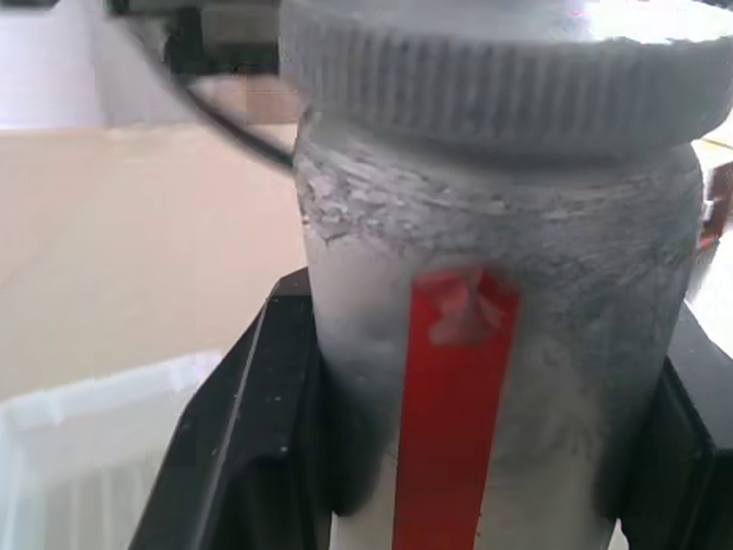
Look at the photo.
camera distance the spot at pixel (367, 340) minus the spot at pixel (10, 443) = -20 centimeters.
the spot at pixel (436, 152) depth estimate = 5 centimeters.
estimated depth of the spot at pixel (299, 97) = 6 centimeters.
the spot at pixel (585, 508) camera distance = 7 centimeters.
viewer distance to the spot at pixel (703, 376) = 6 centimeters.
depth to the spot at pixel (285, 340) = 7 centimeters.
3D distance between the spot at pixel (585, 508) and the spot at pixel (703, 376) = 2 centimeters.
